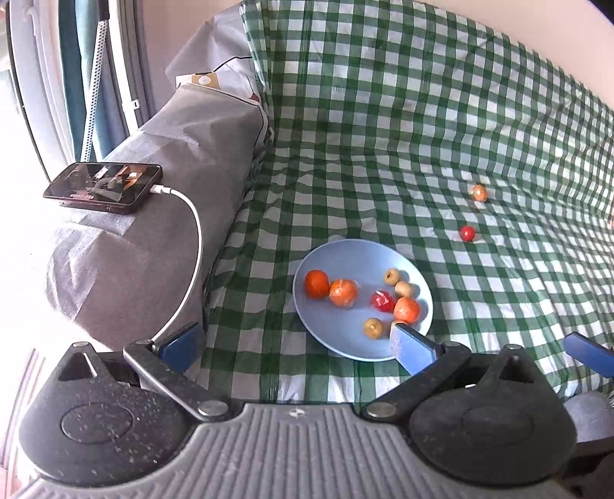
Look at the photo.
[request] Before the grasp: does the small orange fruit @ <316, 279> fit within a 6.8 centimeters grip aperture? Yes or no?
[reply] yes
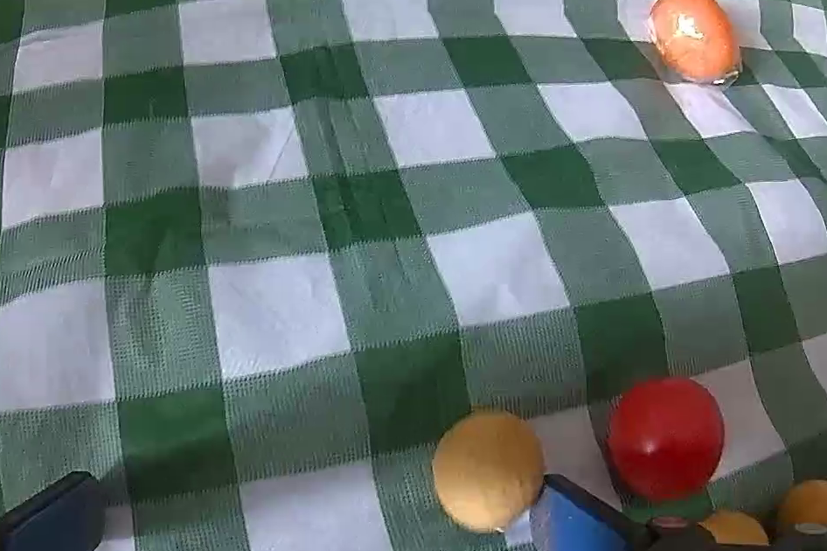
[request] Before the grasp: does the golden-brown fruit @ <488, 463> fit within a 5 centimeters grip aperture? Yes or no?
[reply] yes
